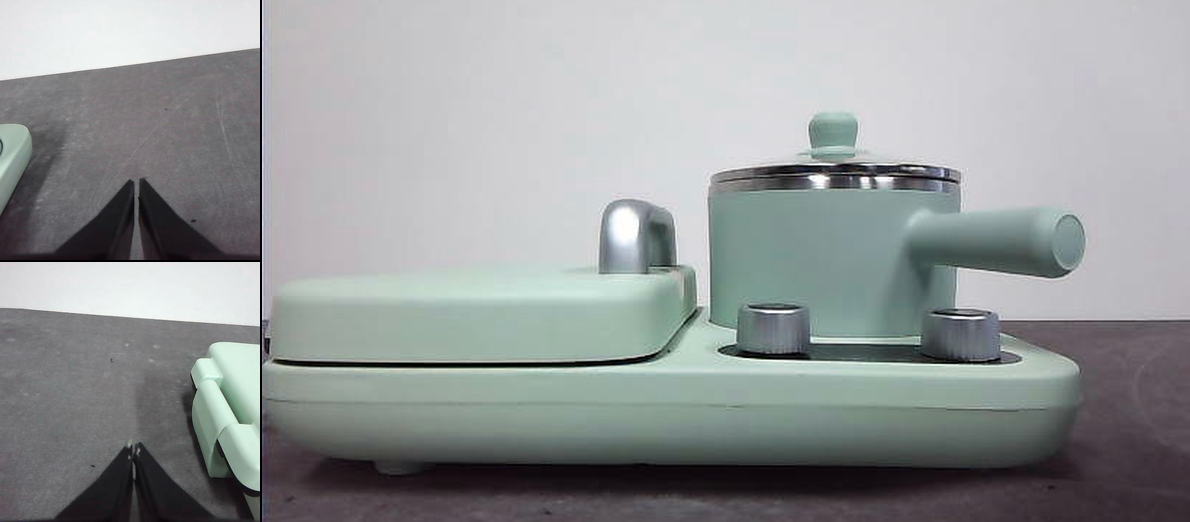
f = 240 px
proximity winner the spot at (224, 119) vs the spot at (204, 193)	spot at (204, 193)
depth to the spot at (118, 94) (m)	0.540
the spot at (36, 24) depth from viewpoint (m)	0.644
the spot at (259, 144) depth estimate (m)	0.338
